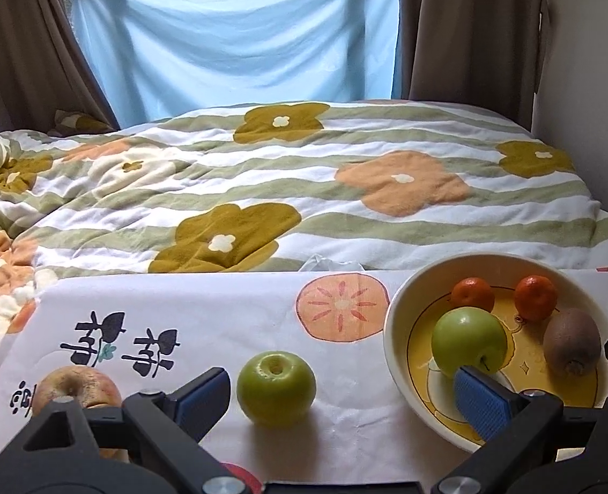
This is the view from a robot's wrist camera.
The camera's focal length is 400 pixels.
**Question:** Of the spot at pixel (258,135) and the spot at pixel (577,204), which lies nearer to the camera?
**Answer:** the spot at pixel (577,204)

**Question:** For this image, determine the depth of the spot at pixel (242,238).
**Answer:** 0.751 m

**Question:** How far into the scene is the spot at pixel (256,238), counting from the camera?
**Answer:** 0.745 m

